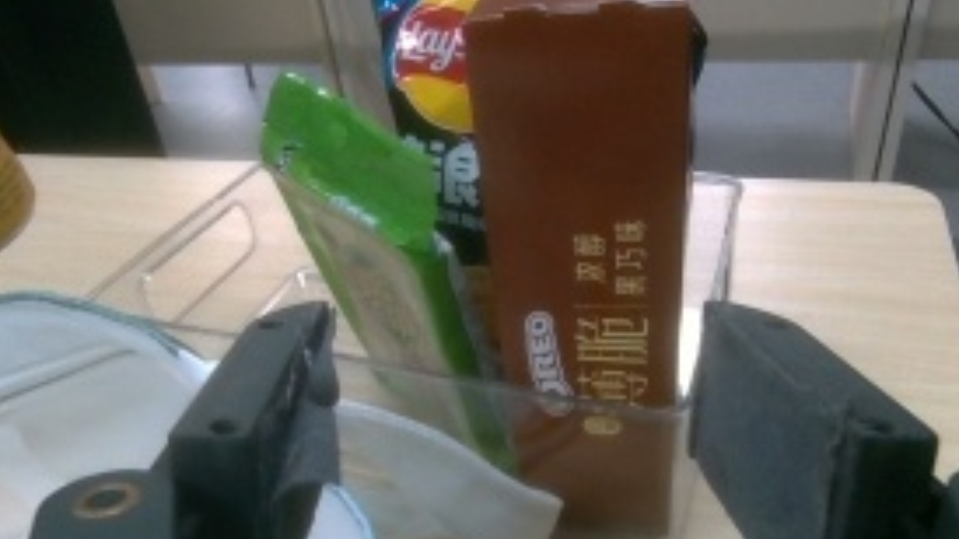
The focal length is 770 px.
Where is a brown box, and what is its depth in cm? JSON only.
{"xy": [582, 33], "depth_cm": 17.2}
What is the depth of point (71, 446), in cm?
28.4
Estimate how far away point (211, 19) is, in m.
1.845
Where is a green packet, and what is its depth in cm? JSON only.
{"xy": [355, 180], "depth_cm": 24.2}
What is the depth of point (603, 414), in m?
0.236
